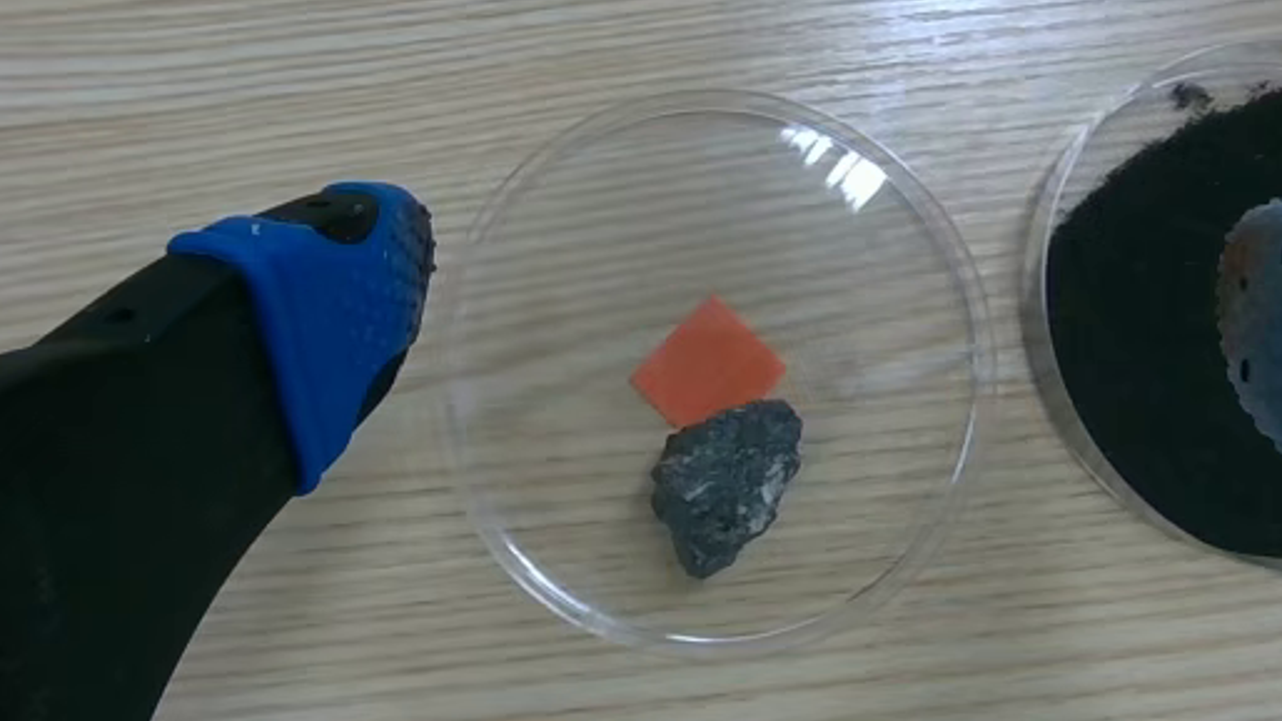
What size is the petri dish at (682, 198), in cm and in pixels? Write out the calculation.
Actual size ≈ 9.6 cm
Edge pixels: (715, 93), (715, 654)
Size in pixels = 654 - 93 = 561 px
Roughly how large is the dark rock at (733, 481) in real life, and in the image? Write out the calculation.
Actual size ≈ 2.4 cm
Edge pixels: (661, 520), (796, 449)
Size in pixels = √((796 - 661)² + (520 - 449)²) = 153 px
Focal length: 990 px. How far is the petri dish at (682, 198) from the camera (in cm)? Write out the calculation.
Depth = focal length × actual size / size in pixels = 990 × 9.6 / 561 = 16.9 cm
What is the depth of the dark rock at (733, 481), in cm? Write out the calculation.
Depth = focal length × actual size / size in pixels = 990 × 2.4 / 153 = 15.5 cm
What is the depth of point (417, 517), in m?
0.164
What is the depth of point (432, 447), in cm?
16.6
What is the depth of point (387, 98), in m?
0.177
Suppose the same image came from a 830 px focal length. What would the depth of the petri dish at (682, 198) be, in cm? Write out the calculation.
Depth = focal length × actual size / size in pixels = 830 × 9.6 / 561 = 14.2 cm
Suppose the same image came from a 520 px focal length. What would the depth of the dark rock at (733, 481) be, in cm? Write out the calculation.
Depth = focal length × actual size / size in pixels = 520 × 2.4 / 153 = 8.2 cm
